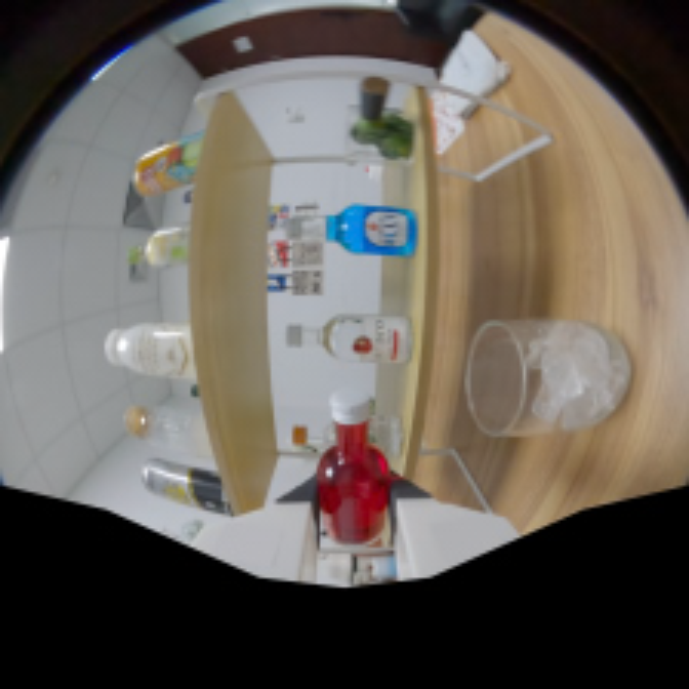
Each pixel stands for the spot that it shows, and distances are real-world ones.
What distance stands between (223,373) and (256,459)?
0.482 feet

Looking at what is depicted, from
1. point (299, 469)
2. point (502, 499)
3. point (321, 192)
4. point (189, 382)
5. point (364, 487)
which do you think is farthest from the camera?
point (189, 382)

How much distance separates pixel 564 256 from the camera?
0.599 ft

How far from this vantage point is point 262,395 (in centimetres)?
34.8

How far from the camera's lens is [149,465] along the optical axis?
0.25 metres

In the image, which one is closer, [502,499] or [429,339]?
[429,339]

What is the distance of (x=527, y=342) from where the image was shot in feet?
0.34

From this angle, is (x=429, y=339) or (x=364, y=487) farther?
(x=429, y=339)

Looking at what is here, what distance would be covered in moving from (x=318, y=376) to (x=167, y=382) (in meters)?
1.49

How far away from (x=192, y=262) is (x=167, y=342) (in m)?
0.08

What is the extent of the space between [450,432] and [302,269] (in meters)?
1.73

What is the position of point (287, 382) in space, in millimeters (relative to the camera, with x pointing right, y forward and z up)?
(-469, 2167, -301)

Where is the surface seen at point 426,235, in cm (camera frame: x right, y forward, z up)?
(5.5, 16.5, 7.5)

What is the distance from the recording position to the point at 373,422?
226mm

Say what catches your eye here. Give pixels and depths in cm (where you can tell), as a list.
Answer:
- light band (4, 287)
- small red bottle (355, 478): 10.7 cm
- green plant (379, 130): 15.2 cm
- yellowish packet (161, 161): 14.9 cm
- clear bottle (358, 339)
- wooden worktop (509, 247): 28.3 cm

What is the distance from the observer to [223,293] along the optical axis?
214mm

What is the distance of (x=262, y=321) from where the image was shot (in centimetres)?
34.8

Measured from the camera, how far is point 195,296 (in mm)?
172
